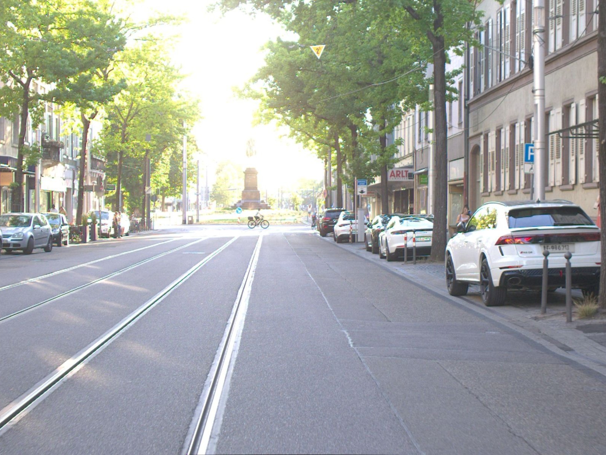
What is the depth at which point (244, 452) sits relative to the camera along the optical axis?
8.16 meters

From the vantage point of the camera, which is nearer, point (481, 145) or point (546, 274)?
point (546, 274)

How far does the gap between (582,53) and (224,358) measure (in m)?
27.8

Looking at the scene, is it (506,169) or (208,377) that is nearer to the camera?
(208,377)

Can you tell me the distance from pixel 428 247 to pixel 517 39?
44.4 ft

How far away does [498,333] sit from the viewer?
16.7 meters

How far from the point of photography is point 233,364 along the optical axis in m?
13.0

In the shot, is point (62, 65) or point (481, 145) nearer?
point (62, 65)

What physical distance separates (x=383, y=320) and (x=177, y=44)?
189 feet

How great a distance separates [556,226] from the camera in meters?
20.5

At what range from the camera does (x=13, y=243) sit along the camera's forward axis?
42879 millimetres

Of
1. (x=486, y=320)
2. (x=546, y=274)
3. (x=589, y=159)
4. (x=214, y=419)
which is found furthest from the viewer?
(x=589, y=159)

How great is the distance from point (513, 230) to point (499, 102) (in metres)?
33.2

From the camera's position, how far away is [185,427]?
9047 millimetres

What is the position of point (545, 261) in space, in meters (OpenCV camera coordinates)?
(3.78, 0.52, 20.33)

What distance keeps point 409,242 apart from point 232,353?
25.6 meters

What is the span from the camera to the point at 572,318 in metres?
18.6

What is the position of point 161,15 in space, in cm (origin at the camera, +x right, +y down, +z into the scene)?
(-770, -1140, 7025)

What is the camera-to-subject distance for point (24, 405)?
9.87 m

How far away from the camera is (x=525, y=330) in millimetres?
17175

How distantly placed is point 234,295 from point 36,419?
1338 cm

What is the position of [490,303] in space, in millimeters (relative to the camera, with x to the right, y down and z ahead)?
(3145, 1268, 21823)

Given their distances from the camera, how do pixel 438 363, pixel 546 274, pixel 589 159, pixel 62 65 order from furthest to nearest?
pixel 62 65, pixel 589 159, pixel 546 274, pixel 438 363
